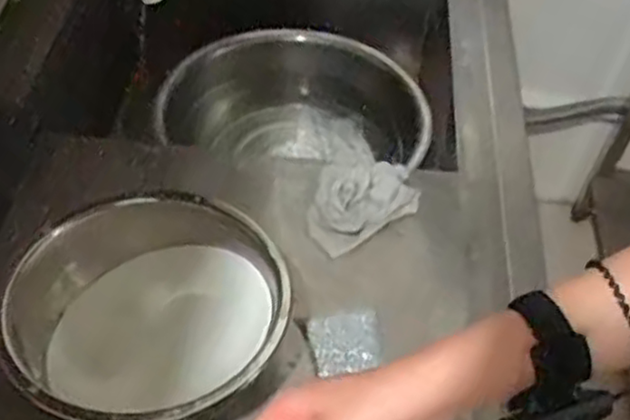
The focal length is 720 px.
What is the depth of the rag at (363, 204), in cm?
89.1
